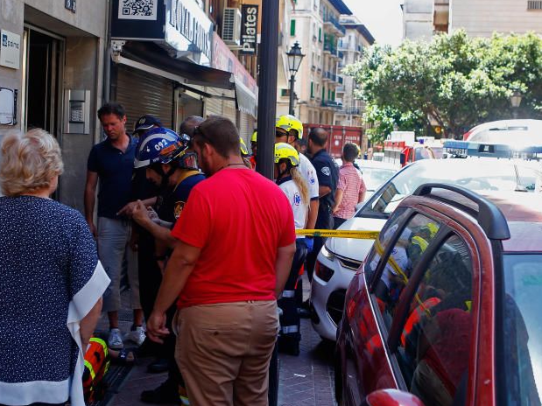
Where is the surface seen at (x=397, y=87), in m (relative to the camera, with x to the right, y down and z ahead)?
(7.37, -6.78, 45.61)

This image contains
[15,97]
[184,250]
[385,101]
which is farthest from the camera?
[385,101]

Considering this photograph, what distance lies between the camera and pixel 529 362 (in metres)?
2.11

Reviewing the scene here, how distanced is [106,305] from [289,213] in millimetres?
3050

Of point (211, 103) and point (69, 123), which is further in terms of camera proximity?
point (211, 103)

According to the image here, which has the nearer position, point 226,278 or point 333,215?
point 226,278

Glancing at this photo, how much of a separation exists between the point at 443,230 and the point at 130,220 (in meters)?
3.65

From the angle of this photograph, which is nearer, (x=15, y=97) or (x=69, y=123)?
(x=15, y=97)

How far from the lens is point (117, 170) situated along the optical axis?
651cm

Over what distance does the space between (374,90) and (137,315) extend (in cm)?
4174

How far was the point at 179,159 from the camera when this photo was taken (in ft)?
15.3

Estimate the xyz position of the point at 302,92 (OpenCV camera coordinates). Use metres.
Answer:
(2.96, -10.37, 73.14)

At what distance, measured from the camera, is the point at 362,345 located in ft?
11.0

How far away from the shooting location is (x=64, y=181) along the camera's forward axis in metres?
8.77

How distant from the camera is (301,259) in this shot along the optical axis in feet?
19.9

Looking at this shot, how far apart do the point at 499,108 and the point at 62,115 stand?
37.1 metres

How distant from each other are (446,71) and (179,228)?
4201cm

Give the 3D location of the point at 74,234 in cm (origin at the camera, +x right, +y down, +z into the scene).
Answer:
(-73, 12, 292)

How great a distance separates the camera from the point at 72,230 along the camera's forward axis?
2.91m

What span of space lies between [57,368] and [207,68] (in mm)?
8688

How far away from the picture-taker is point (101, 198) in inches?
259

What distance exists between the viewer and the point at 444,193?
3.55 meters

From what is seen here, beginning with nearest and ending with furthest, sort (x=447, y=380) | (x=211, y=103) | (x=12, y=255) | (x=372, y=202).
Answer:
(x=447, y=380) < (x=12, y=255) < (x=372, y=202) < (x=211, y=103)
